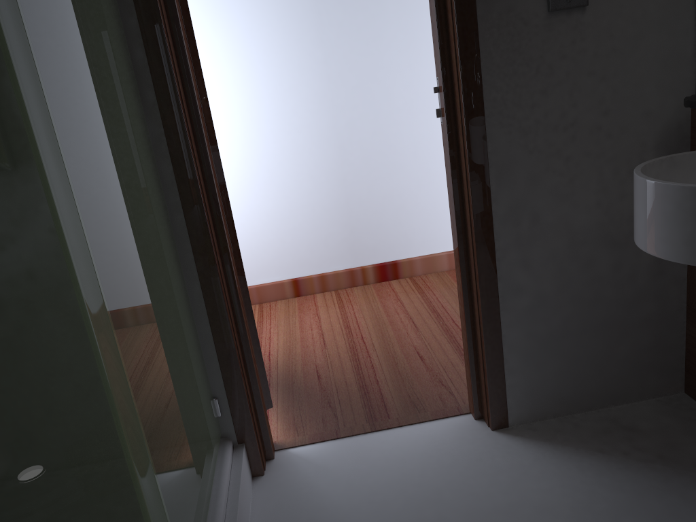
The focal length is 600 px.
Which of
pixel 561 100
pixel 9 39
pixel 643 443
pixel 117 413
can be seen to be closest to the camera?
pixel 9 39

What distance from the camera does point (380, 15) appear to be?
306 centimetres

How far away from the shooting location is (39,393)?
97cm

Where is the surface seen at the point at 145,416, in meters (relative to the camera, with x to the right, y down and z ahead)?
(-0.39, 0.30, 1.15)

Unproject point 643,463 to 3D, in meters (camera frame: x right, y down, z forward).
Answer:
(0.84, 0.58, 1.72)

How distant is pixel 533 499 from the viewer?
165 centimetres

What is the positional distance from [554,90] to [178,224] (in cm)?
111

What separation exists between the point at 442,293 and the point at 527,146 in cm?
152

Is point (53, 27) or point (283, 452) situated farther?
point (283, 452)

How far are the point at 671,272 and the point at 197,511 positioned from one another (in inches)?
60.6

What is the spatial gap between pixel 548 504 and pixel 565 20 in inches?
51.3

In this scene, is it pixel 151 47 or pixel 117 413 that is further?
pixel 151 47

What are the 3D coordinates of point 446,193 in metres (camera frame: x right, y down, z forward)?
(0.55, -0.38, 3.37)

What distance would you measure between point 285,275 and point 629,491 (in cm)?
216

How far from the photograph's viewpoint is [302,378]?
2.50 meters

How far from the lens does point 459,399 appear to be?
2.17m

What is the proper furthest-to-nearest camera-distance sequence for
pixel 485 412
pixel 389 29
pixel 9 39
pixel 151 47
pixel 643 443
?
pixel 389 29, pixel 485 412, pixel 643 443, pixel 151 47, pixel 9 39

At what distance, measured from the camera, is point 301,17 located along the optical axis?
3022mm

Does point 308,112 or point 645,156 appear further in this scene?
point 308,112

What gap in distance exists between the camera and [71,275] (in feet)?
3.03

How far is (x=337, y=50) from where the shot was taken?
309 cm

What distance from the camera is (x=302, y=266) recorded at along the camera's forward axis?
134 inches

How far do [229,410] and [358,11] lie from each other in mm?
2135
